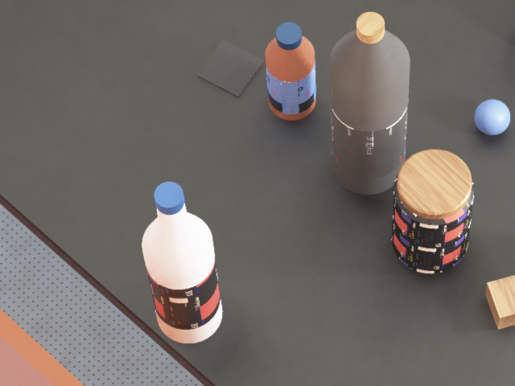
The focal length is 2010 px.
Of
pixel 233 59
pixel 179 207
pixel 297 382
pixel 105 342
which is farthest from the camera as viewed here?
pixel 105 342

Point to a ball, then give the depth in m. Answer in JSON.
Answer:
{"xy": [492, 117], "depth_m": 2.378}

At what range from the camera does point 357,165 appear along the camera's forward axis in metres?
2.321

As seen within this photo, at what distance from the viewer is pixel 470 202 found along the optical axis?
7.292 feet

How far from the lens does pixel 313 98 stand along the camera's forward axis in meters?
2.418

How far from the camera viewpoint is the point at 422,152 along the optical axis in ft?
7.324

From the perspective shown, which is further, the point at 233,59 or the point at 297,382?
the point at 233,59

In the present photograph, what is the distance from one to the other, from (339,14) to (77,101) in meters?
0.343

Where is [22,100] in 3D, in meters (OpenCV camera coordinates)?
(-0.288, -0.113, 2.461)

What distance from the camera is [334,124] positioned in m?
2.282

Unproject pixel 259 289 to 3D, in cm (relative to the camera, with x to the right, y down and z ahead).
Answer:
(0.2, 11.3, 233.2)

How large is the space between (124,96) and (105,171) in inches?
4.18

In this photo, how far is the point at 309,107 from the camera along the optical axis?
7.948 ft

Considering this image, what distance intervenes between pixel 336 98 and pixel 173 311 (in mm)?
298

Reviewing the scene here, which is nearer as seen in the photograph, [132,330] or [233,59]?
[233,59]

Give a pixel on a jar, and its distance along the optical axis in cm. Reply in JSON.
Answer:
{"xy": [432, 211], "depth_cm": 219.9}

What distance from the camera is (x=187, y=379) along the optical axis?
315.9cm

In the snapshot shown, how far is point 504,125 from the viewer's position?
93.95 inches

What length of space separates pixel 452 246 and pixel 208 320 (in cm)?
28.9
